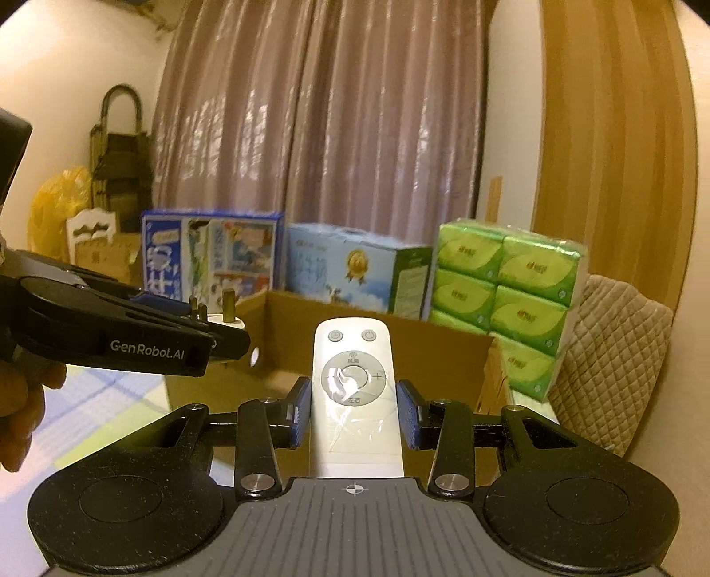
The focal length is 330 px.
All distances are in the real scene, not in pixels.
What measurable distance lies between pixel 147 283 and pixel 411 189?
3.735 feet

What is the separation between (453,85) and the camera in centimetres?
123.3

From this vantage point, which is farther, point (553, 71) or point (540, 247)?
point (553, 71)

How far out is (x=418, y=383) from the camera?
440mm

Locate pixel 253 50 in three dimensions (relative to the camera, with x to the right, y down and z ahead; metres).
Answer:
(-0.542, -1.385, 1.335)

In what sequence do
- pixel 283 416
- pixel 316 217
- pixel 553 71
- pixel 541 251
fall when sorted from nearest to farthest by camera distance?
pixel 283 416 → pixel 541 251 → pixel 553 71 → pixel 316 217

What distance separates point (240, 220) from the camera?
54.4 cm

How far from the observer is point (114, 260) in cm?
101.3

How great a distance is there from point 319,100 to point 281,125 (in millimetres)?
231

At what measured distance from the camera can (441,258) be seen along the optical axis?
1.907 feet

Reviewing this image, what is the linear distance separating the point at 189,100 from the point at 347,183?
3.621 feet

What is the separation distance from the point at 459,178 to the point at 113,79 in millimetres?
2002

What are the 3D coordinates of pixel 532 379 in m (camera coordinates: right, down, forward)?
(0.289, 0.116, 0.474)

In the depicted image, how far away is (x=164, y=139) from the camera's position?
1596mm

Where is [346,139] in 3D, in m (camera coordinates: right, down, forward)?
(-0.034, -0.783, 1.411)

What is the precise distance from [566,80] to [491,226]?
0.427m

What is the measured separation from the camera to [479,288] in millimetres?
533

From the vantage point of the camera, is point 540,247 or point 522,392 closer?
point 540,247

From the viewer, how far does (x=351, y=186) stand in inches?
58.51

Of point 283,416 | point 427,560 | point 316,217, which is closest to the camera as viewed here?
point 427,560

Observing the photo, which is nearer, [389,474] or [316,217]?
[389,474]

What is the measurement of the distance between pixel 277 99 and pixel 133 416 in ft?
5.183

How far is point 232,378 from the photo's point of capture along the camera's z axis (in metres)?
0.259
